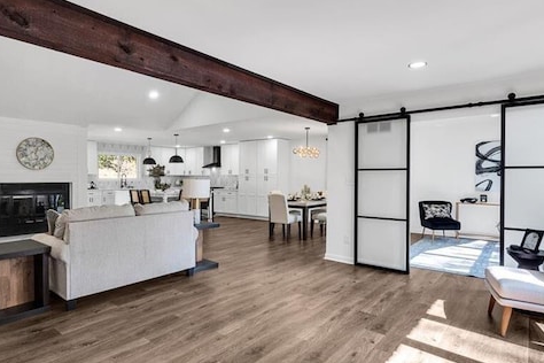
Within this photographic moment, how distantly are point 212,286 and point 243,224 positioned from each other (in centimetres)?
512

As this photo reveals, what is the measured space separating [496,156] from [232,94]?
637cm

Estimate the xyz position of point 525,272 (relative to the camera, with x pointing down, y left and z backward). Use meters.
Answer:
(0.83, -2.28, -3.28)

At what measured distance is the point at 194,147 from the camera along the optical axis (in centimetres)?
1164

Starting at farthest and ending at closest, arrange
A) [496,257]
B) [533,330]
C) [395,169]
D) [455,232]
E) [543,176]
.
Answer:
[455,232] → [496,257] → [395,169] → [543,176] → [533,330]

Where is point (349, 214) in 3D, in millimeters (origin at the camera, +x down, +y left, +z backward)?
(508, -1175, -5373)

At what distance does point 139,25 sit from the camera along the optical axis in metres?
2.51

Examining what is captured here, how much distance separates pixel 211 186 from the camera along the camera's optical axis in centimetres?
1112

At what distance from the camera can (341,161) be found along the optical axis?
17.9 feet

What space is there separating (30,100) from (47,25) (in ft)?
14.0

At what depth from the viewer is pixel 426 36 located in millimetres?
2876

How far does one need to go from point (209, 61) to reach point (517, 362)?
344 cm

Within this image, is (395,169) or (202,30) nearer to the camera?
(202,30)

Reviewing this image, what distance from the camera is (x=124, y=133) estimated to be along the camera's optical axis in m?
8.43

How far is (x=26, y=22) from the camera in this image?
197 centimetres

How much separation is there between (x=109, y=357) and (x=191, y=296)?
1323 millimetres

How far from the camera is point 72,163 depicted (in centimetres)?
672

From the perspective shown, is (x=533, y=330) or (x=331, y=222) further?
(x=331, y=222)

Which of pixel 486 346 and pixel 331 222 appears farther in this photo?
pixel 331 222

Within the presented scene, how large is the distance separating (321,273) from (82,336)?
9.87ft

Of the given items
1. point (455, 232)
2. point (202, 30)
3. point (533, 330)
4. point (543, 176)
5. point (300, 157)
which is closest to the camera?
point (202, 30)

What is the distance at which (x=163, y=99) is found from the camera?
6435mm

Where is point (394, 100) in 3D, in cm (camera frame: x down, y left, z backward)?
(-113, -169, -494)
